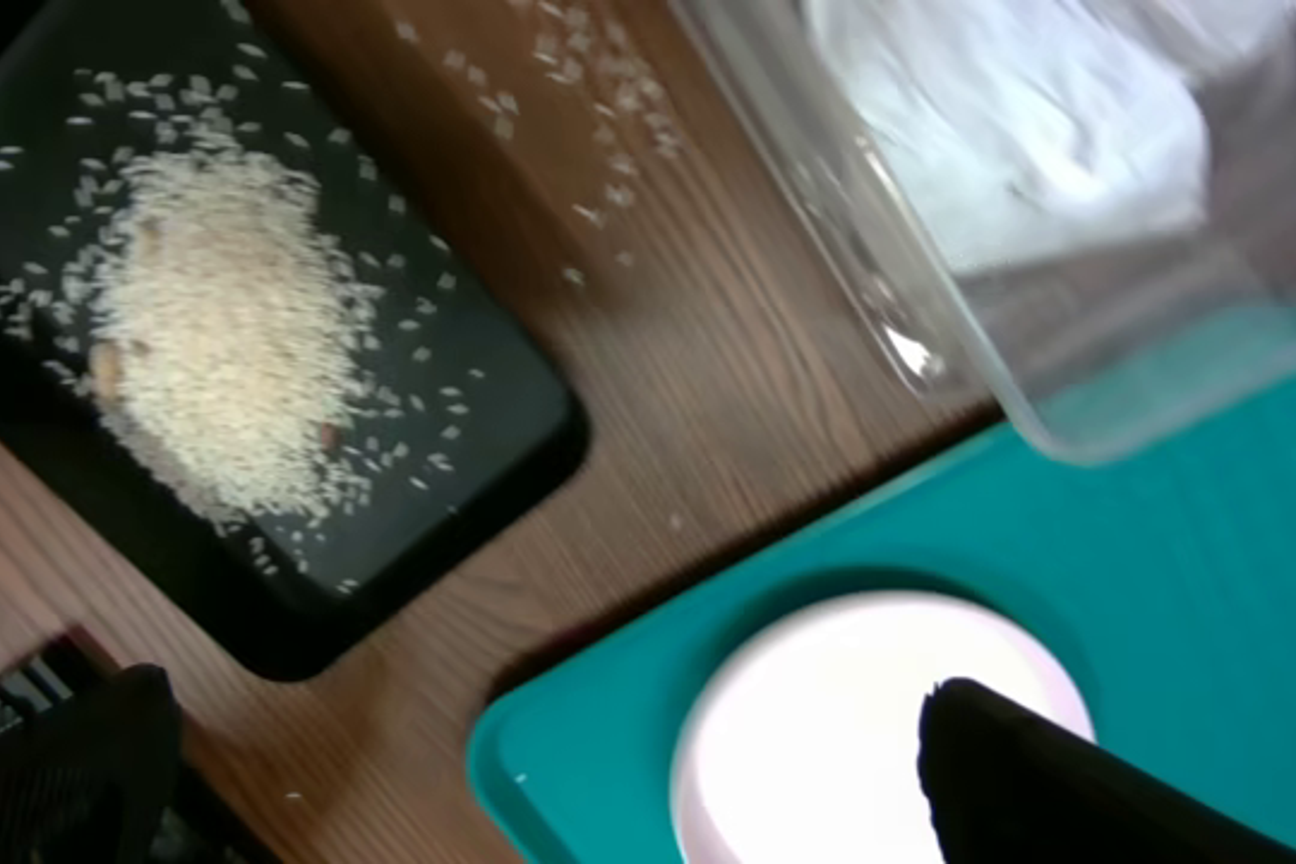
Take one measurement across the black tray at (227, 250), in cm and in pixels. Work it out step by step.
True span ≈ 18.4 cm
Opposite edges: (30, 466), (340, 128)
Apparent span = sqrt((340 - 30)^2 + (466 - 128)^2) = 459 px
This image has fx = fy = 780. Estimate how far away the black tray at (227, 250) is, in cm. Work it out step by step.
Distance from the camera = focal length * true span / apparent span = 780 * 18.4 / 459 = 31.3 cm
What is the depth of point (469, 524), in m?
0.34
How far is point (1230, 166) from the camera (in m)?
0.28
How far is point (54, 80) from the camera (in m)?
0.30
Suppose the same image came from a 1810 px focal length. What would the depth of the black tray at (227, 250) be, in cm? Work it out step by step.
Distance from the camera = focal length * true span / apparent span = 1810 * 18.4 / 459 = 72.6 cm
